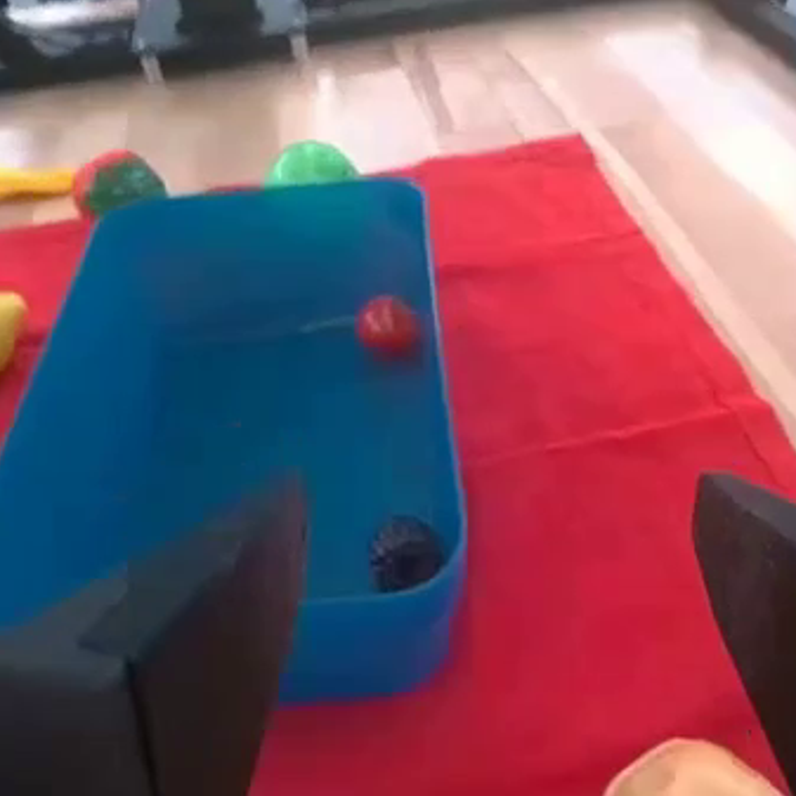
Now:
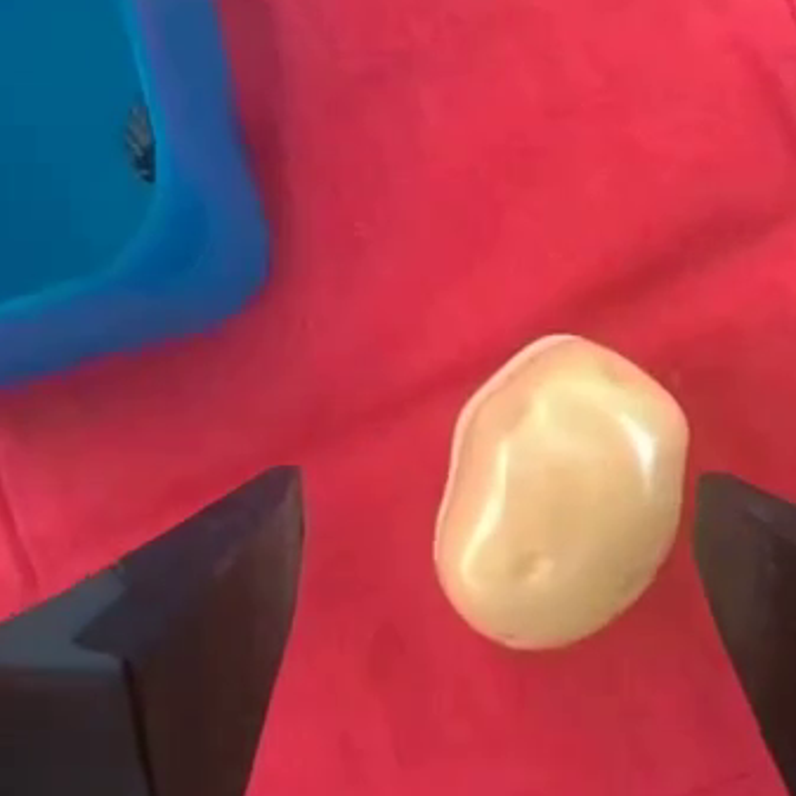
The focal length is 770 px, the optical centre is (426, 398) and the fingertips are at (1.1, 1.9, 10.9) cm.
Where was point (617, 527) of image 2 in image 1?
out of view
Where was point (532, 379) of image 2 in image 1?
[670, 771]
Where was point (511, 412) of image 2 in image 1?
[655, 791]
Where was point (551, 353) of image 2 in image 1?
[680, 750]
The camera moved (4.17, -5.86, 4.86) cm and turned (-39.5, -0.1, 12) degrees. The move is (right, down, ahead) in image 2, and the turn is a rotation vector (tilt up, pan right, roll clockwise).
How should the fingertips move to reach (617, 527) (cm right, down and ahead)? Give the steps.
In image 1: out of view, so can't triangulate
Depth by eye ≈ 13.2 cm
Right of the camera = (x - centre x) × depth / focal length = (617 - 426) × 13.2 / 770 = 3.3 cm
Down from the camera = (y - centre y) × depth / focal length = (527 - 398) × 13.2 / 770 = 2.2 cm
From the fingertips = (right, down, depth) - fingertips = (3.3, 2.2, 13.2) - (1.1, 1.9, 10.9) = (2.2, 0.3, 2.3) cm
If I closed now, would that point be between the fingertips? no
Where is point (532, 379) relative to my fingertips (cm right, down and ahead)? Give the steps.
In image 1: (670, 771)
Lens distortion: small
Without the rotation = (670, 771) rotated by (39.5, 0.1, -12) degrees = (671, 159)
Shift in y = 159 - 379 = -220 px
Pixels from centre = 159 - 398 = -239 px
Depth = (focal length × move down - pixels from centre × move ahead) / shift = (770 × (-5.86) - (-239) × 4.86) / (-220) = (-4512.2 - (-1161.54)) / (-220) = -3350.66 / (-220) = 15.2 cm
Right of the camera = (x - centre x) × depth / focal length = (532 - 426) × 15.2 / 770 = 2.1 cm
Down from the camera = (y - centre y) × depth / focal length = (379 - 398) × 15.2 / 770 = -0.4 cm
From the fingertips = (right, down, depth) - fingertips = (2.1, -0.4, 15.2) - (1.1, 1.9, 10.9) = (1.0, -2.3, 4.3) cm
If I closed now, would that point be between the fingertips? no
